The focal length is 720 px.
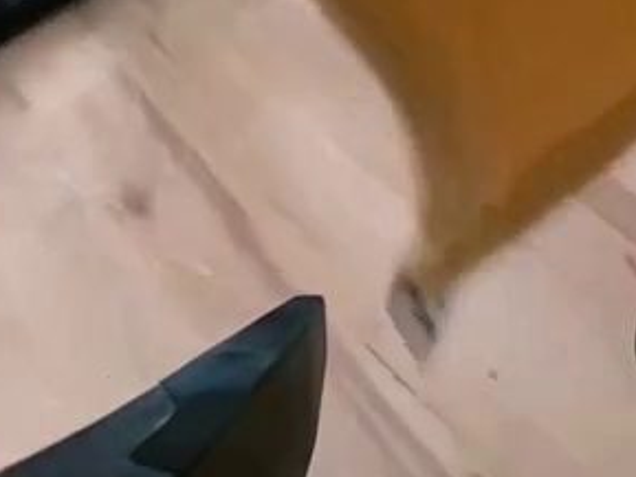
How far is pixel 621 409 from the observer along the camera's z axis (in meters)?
0.192

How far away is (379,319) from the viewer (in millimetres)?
234

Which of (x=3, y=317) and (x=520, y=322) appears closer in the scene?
(x=520, y=322)

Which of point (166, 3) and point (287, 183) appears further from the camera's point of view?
point (166, 3)

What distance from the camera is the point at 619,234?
223 mm

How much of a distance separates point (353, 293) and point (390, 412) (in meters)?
0.044

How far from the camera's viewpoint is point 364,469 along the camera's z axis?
0.208m

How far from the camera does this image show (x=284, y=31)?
1.095 feet

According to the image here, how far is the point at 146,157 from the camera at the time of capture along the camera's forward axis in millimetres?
312

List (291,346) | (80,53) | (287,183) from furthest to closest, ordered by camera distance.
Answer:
(80,53), (287,183), (291,346)

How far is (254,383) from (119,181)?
0.248 m

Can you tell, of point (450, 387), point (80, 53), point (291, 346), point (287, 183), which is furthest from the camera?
point (80, 53)

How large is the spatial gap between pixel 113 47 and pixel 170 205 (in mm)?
118

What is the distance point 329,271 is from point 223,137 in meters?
0.088

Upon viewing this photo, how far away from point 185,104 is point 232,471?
10.78 inches

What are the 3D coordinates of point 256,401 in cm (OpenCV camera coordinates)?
(-0.6, 1.6, 7.3)

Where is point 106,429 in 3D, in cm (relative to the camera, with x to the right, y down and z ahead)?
(-1.8, 1.7, 6.7)

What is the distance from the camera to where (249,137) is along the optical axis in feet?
0.984

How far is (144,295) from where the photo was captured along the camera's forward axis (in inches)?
10.62

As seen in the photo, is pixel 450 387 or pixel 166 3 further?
pixel 166 3

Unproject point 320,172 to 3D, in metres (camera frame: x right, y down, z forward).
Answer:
(0.002, -0.026, 0.278)

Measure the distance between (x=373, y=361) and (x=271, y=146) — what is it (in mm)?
108

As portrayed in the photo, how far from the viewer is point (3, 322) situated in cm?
28.3
